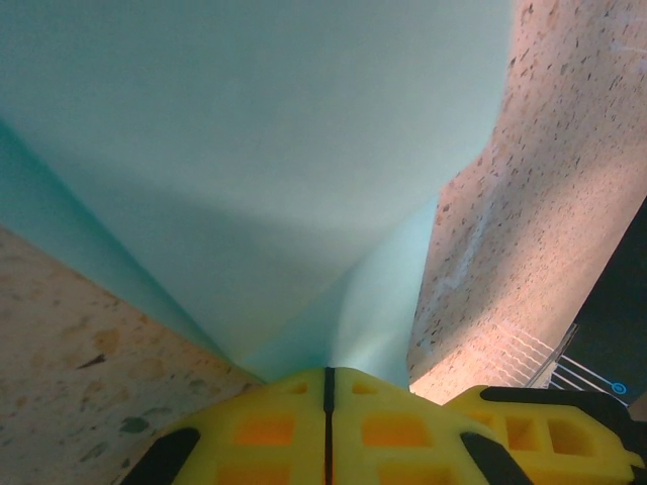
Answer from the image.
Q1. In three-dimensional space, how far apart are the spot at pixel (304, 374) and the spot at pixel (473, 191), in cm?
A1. Approx. 6.7 centimetres

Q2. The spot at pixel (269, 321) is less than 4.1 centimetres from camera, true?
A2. Nope

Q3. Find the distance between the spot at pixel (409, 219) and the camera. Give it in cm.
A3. Approx. 8.9 centimetres

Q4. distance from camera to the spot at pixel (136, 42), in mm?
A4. Approx. 38 millimetres

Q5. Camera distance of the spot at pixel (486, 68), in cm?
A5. Approx. 8.4 centimetres

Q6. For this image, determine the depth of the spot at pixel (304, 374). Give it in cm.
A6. Approx. 8.3 centimetres

